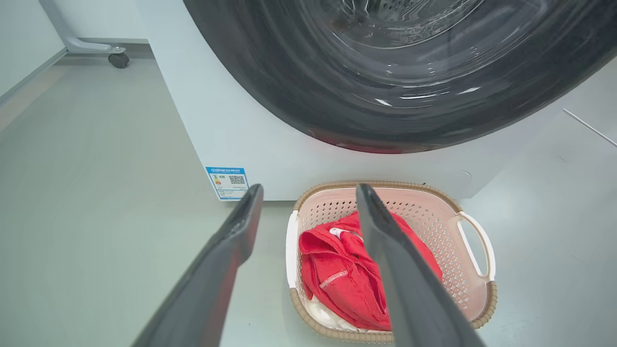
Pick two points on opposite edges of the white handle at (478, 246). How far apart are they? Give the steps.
True size ≈ 10.9 cm
Edge pixels: (464, 212), (493, 280)
Size in the image = sqrt((493 - 464)^2 + (280 - 212)^2) = 74 px
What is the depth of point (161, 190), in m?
0.569
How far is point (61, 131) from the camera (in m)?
0.671
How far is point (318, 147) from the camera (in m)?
0.398
